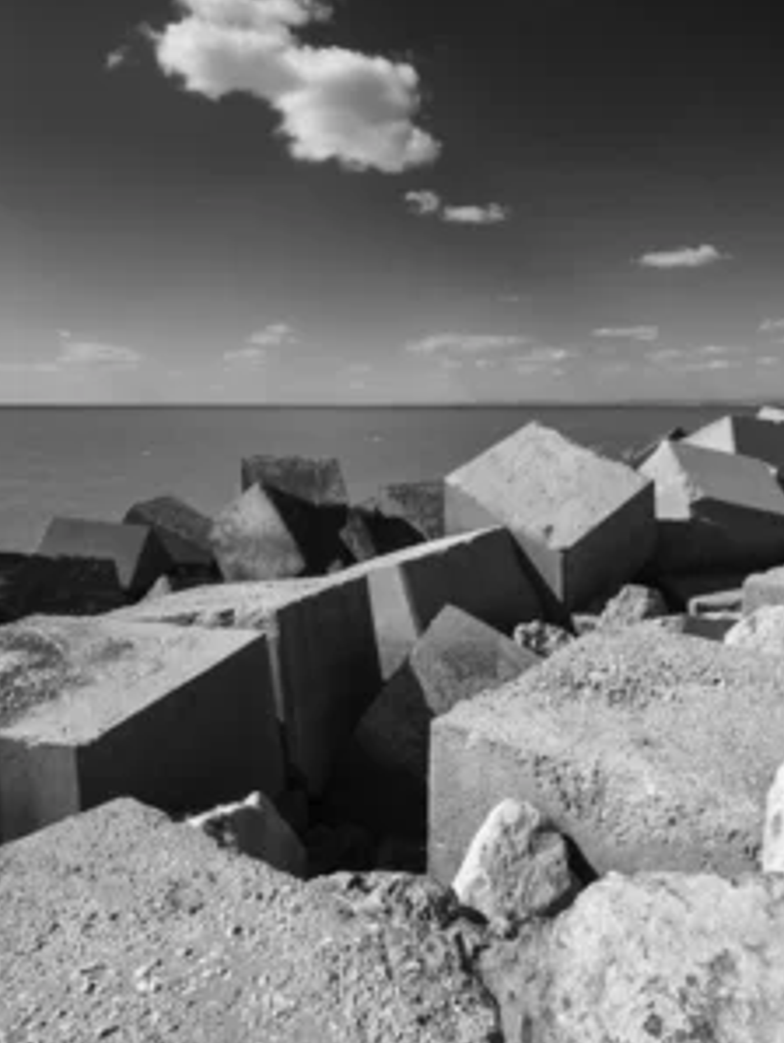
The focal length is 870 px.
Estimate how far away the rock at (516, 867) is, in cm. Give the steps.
Opposite edges: (547, 818), (470, 915)
True span ≈ 26.7 cm
Span in pixels = √((547 - 470)² + (915 - 818)²) = 124 px
Distance = focal length × true span / span in pixels = 870 × 26.7 / 124 = 187.3 cm
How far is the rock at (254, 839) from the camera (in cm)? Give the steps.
Opposite edges: (186, 821), (306, 870)
True span ≈ 32.0 cm
Span in pixels = √((306 - 186)² + (870 - 821)²) = 130 px
Distance = focal length × true span / span in pixels = 870 × 32.0 / 130 = 214.2 cm
